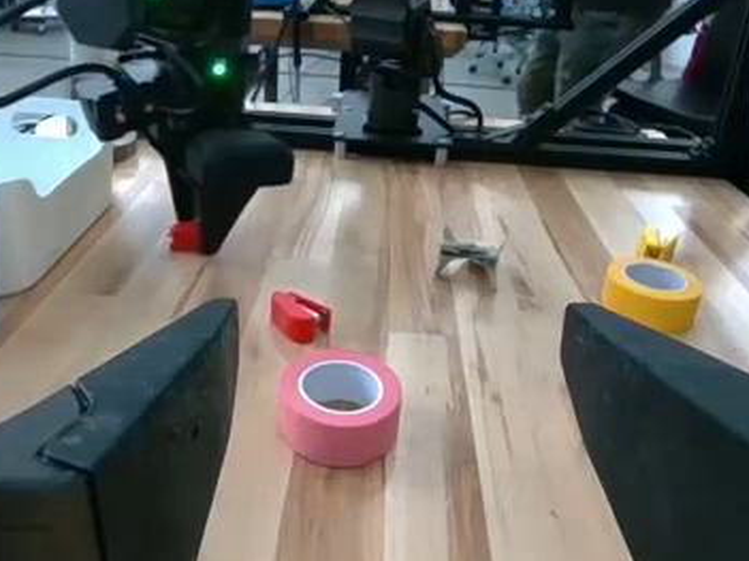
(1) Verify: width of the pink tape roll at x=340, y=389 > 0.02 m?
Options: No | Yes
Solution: Yes
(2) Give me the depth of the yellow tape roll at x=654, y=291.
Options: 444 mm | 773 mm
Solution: 444 mm
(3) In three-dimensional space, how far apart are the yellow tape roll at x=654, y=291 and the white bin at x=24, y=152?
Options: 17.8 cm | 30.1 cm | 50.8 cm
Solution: 50.8 cm
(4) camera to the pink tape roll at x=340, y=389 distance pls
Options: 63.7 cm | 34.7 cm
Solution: 34.7 cm
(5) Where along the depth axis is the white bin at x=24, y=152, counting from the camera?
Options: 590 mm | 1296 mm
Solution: 590 mm
